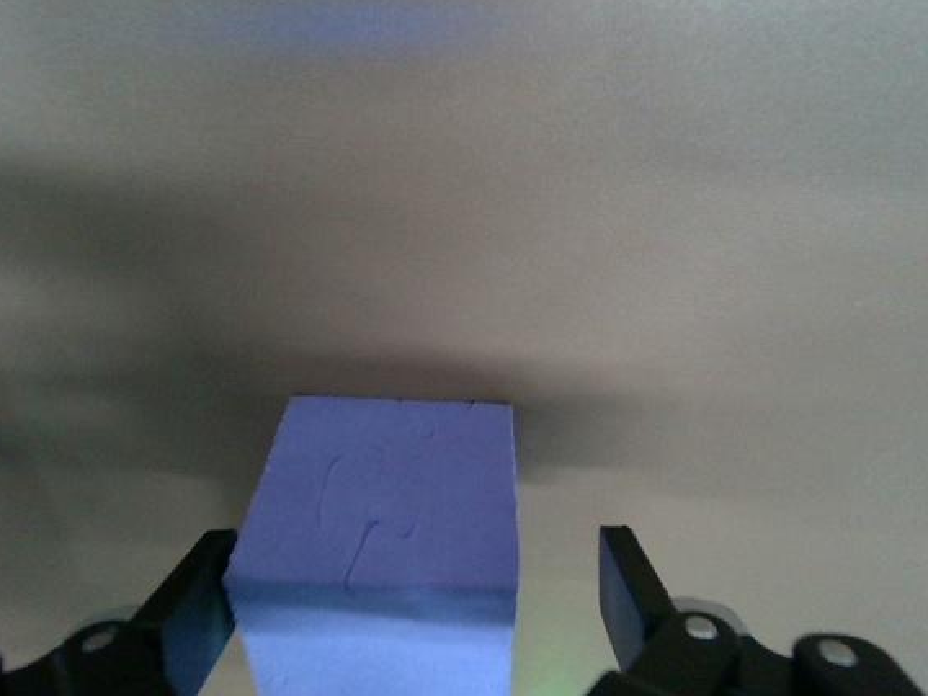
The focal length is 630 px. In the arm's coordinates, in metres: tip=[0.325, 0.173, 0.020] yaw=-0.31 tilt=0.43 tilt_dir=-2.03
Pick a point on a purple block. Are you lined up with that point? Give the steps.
Purple block: pixel (370, 579)
Where the gripper would land: (421, 538)
Error right in the picture ≈ -0.006 m
Error up in the picture ≈ 0.024 m, after correcting for the viewing angle (in raw pixels, the point is below the landing spot)
Picture right, in the arm's axes = (cos(yaw), sin(yaw)) = (cos(-0.31), sin(-0.31)) = (0.952, -0.305)
Picture up, in the arm's axes = (-sin(yaw), cos(yaw)) = (0.305, 0.952)
Move = error right × picture right + error up × picture up = -0.006 × (0.952, -0.305) + 0.024 × (0.305, 0.952) = (0.002, 0.025) m
New position = tip + move = (0.325, 0.173) + (0.002, 0.025) = (0.327, 0.198) m
Length of the move = √(0.002² + 0.025²) = 0.025 m
Lined up (within 0.02 m)? 0.025 ≥ 0.02, so no
